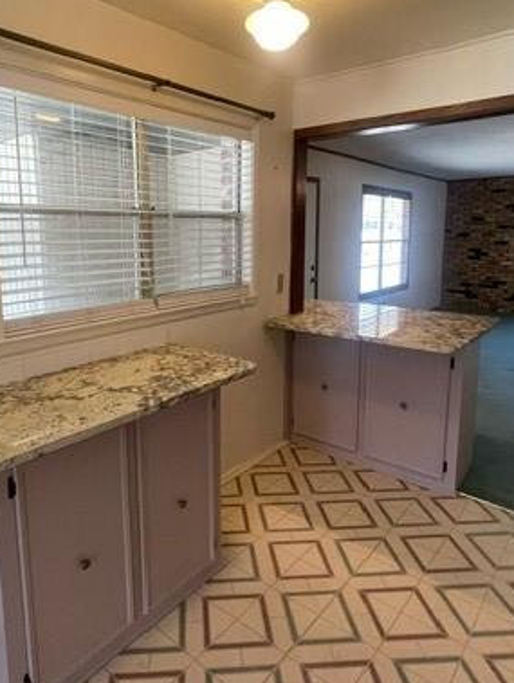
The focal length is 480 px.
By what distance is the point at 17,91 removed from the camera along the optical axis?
1.55 metres

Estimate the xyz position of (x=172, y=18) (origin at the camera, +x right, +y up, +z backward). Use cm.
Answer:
(-37, 140, -192)

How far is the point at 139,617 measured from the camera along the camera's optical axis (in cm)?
179

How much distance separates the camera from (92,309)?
1954 millimetres

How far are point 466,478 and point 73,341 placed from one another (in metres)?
2.40

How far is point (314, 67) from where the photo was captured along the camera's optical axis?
258 centimetres

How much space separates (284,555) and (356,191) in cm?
442

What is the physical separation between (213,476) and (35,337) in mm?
918

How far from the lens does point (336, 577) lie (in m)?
2.14

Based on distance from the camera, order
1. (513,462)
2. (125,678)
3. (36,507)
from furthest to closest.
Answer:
(513,462) > (125,678) > (36,507)

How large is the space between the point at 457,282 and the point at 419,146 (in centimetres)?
437

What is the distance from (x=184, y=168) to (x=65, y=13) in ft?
2.68

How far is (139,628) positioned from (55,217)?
156 cm

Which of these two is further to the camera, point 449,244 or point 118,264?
point 449,244

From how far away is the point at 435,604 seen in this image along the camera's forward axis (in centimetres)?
203

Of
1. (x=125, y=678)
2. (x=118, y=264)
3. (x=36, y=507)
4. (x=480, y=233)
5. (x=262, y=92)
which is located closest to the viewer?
(x=36, y=507)

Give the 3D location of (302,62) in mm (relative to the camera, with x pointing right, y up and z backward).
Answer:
(238, 1535, -2496)

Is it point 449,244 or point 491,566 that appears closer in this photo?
point 491,566

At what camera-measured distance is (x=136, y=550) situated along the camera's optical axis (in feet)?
5.71

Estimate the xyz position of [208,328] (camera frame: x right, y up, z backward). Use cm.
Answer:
(-27, 8, -254)

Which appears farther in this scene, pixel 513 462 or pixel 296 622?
pixel 513 462

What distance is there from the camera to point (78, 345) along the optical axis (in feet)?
6.26

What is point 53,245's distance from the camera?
177cm
